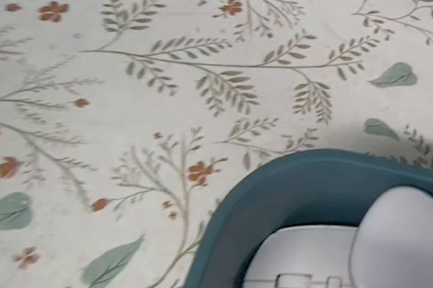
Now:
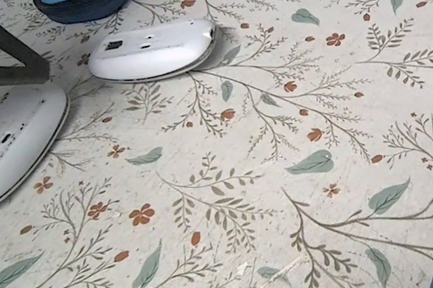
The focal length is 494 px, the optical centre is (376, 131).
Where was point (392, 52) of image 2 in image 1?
[137, 37]
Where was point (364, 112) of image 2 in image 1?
[88, 130]
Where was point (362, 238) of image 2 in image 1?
out of view
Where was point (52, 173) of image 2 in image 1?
out of view
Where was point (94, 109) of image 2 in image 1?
out of view
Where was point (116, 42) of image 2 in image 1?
out of view
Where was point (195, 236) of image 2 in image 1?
out of view
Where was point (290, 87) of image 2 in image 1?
out of view
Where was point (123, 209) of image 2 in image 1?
out of view
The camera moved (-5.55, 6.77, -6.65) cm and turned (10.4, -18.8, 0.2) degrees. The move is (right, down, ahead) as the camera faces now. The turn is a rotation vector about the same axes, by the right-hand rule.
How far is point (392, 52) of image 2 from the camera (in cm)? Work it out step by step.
Match in image 1: (137, 37)
Lens distortion: small, but non-square pixels can throw off triangulation
Depth ≈ 41.3 cm
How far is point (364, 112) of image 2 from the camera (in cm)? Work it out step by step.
Match in image 1: (88, 130)
Lens distortion: small
Corrected for the turn = (88, 130) rotated by (-10.4, 18.8, -0.2) degrees = (274, 217)
Parallax in y = 217 - 112 = 105 px
Pixels from centre = 217 - 131 = 86 px
Depth = (focal length * move down - pixels from centre * move ahead) / parallax = (494 * 6.77 - 86 * (-6.65)) / 105 = (3344.38 - (-571.9)) / 105 = 3916.28 / 105 = 37.3 cm
